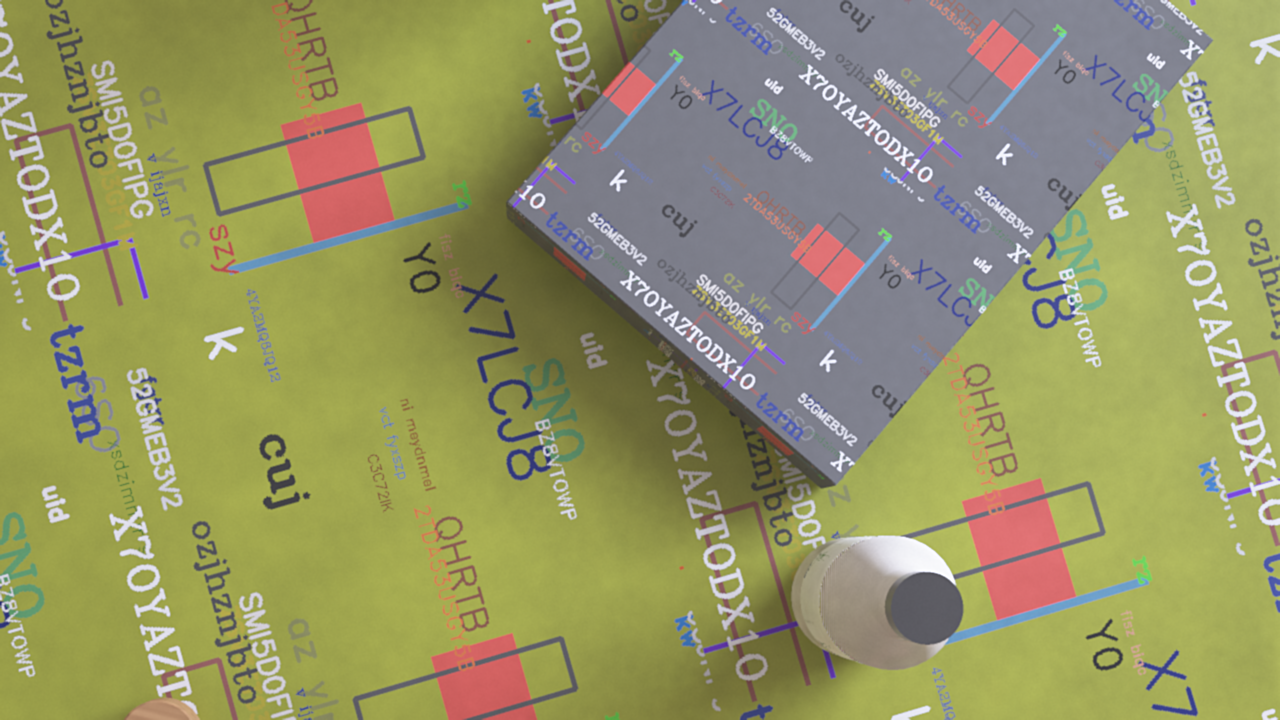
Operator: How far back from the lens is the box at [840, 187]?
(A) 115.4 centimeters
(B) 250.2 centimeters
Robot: A
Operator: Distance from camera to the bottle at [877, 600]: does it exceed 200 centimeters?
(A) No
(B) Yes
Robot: A
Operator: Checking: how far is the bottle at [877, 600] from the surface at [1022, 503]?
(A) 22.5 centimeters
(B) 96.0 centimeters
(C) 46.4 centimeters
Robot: A
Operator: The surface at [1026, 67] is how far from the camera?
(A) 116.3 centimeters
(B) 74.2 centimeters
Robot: A
